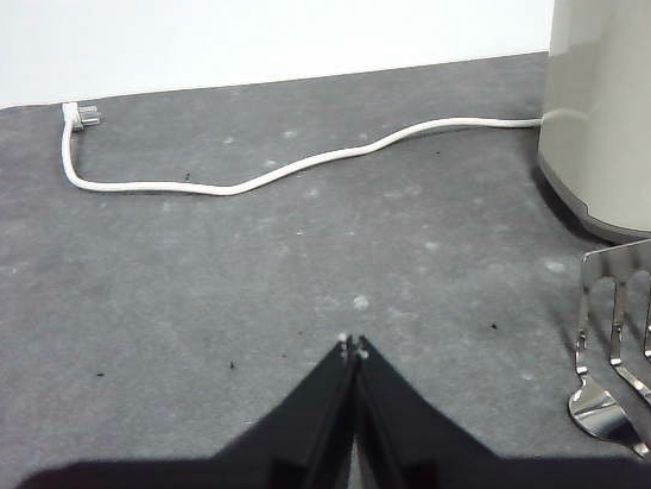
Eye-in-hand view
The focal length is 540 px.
Q: Report the depth value at the point at x=127, y=2. (in inches) No need to be exact.
A: about 27in
Q: Is the camera closer to the point at x=495, y=198 than to the point at x=454, y=376? Reply YES or NO.
A: NO
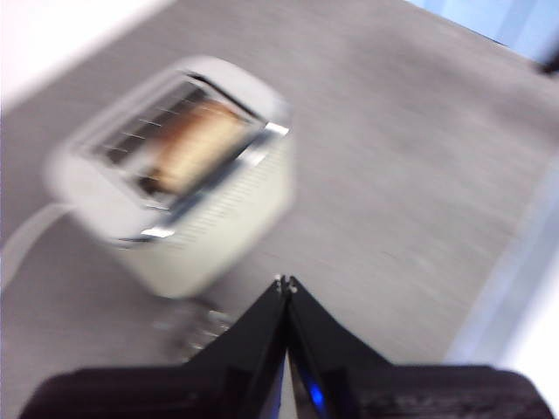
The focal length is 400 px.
Q: Report the depth value at the point at x=456, y=187. (in inches) No need to be exact.
A: about 24in
Q: Is the camera closer to the point at x=431, y=188 than to the point at x=465, y=51? Reply YES or NO.
A: YES
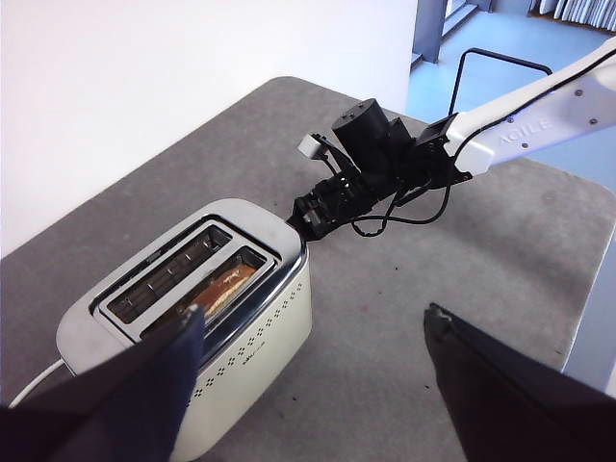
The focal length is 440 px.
Q: Report the depth value at the point at x=330, y=290. (in inches) No need to be exact.
A: about 26in
Q: Is the camera closer to the point at x=569, y=92 than to the point at x=576, y=327? Reply YES or NO.
A: YES
